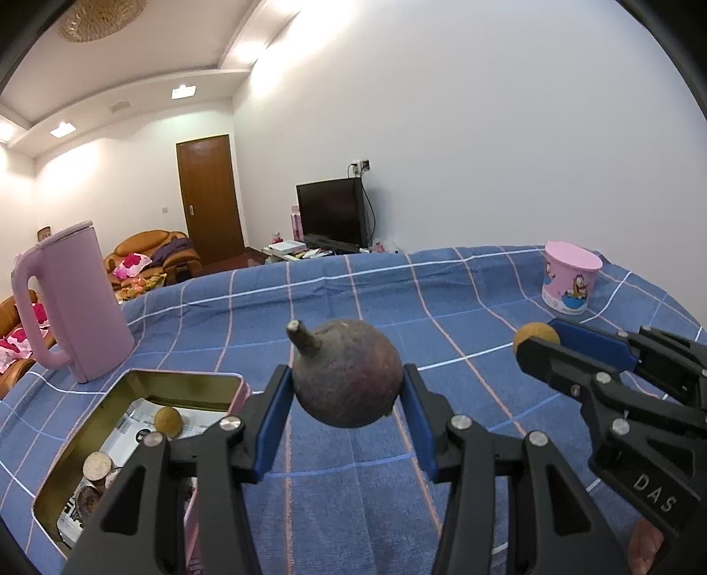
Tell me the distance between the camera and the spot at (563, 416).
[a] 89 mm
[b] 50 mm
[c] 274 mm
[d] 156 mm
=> d
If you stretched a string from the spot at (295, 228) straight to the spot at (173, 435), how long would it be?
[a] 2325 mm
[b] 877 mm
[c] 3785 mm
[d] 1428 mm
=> a
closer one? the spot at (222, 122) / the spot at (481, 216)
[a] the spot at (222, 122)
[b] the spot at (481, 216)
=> b
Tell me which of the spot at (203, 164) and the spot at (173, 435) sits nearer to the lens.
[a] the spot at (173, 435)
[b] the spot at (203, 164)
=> a
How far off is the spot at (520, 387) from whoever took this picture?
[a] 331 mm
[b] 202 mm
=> b
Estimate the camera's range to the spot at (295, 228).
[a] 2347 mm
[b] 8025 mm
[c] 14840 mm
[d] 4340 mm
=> a
